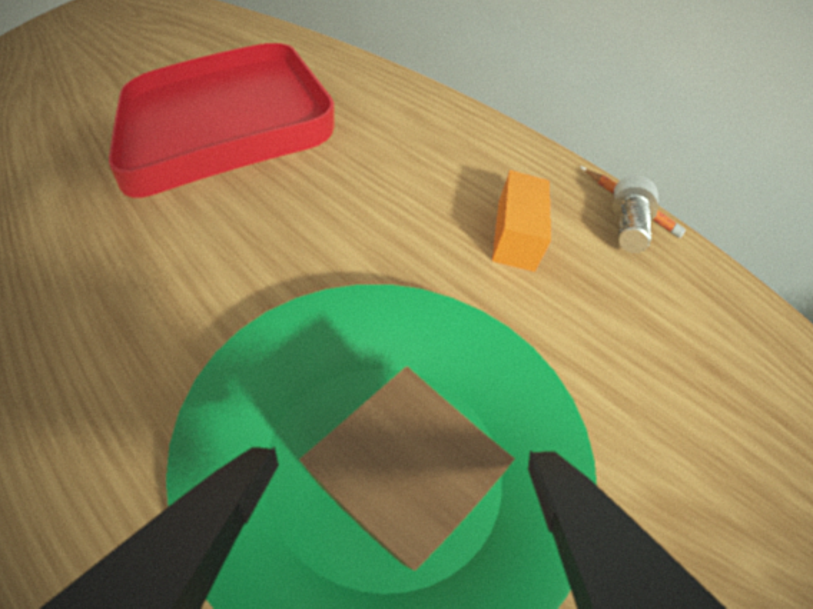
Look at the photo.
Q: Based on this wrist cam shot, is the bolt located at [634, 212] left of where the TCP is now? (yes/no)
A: no
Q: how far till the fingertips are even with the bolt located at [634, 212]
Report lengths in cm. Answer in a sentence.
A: Depth-wise, along the approach, the bolt located at [634, 212] lies in front of the fingers by 13.6 centimetres.
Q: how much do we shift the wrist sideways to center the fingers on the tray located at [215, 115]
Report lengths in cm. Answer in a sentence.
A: With respect to the gripper tips, the lateral displacement of the tray located at [215, 115] is 15.5 centimetres left.
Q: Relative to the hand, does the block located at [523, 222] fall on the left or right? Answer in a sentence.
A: In this image, the block located at [523, 222] sits on the gripper's right.
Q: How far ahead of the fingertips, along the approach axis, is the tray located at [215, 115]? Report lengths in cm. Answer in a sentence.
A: Projected onto the approach axis, the distance from the fingertips to the tray located at [215, 115] comes to 18.7 centimetres.
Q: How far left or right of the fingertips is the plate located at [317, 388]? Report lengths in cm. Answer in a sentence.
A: The side-to-side move that centers the gripper on the plate located at [317, 388] is 3.7 centimetres left.
